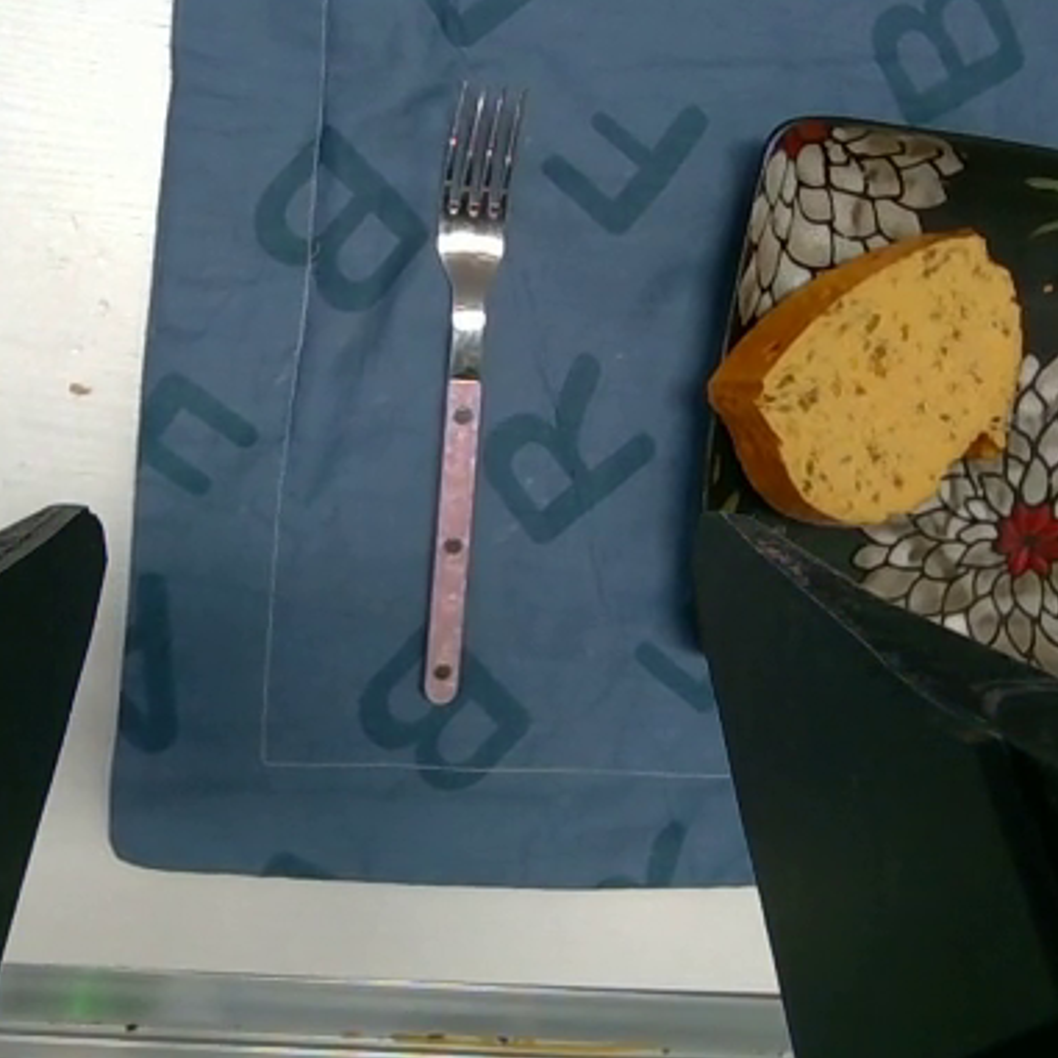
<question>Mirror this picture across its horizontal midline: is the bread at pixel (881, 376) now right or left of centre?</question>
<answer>Right</answer>
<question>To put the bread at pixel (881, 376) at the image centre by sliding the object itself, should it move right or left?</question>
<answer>Left</answer>
